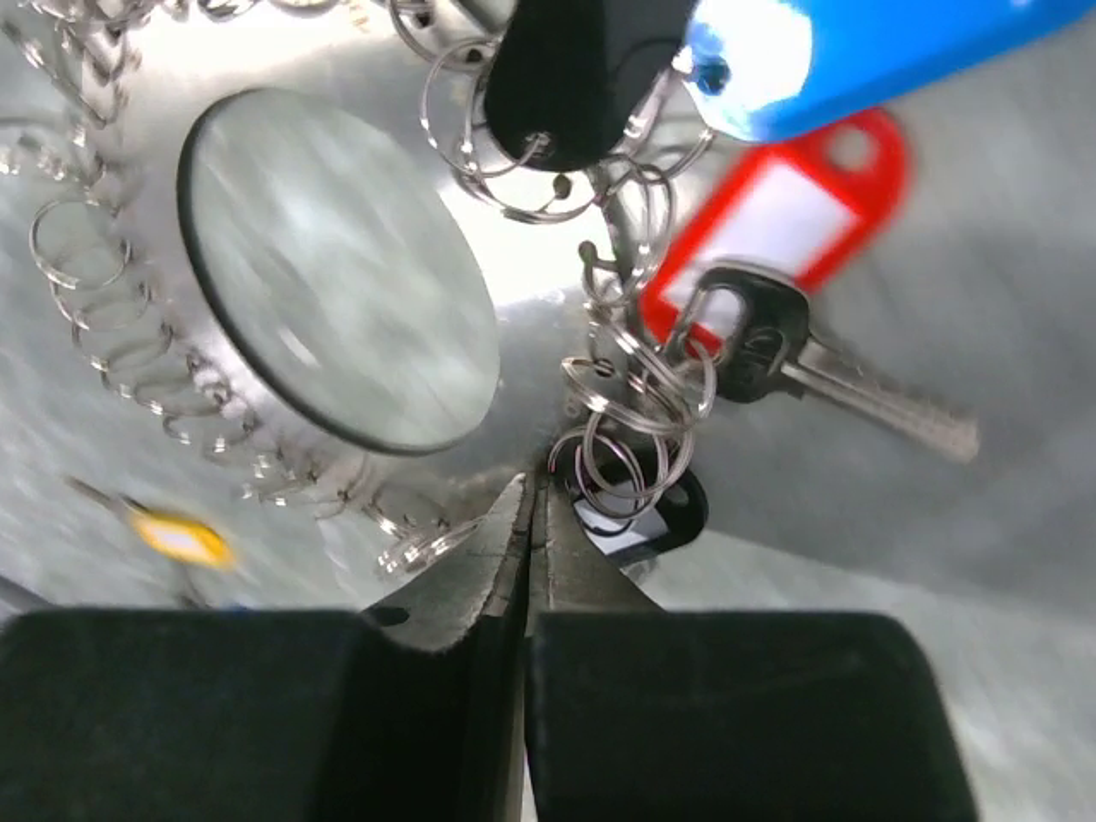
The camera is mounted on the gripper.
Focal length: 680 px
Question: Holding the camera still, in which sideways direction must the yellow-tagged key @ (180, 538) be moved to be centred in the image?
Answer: Right

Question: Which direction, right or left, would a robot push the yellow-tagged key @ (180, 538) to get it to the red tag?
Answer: Right

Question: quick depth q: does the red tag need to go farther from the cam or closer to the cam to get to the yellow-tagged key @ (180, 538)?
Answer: Farther

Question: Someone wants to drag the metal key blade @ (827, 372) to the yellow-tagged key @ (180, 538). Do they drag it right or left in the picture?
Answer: Left

